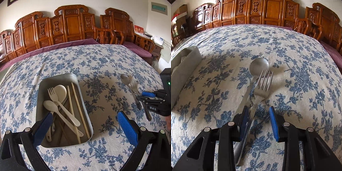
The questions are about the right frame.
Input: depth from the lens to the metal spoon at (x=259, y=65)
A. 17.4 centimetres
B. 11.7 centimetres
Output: A. 17.4 centimetres
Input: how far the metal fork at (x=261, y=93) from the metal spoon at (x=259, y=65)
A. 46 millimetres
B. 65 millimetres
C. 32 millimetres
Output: B. 65 millimetres
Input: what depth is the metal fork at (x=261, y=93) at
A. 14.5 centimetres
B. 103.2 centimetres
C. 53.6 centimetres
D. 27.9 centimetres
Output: A. 14.5 centimetres
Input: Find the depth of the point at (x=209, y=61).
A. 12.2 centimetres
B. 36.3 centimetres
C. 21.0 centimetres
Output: C. 21.0 centimetres
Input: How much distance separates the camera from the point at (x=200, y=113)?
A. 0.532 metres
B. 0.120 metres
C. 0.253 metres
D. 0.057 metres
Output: B. 0.120 metres
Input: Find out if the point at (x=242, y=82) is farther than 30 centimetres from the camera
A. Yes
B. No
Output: B. No
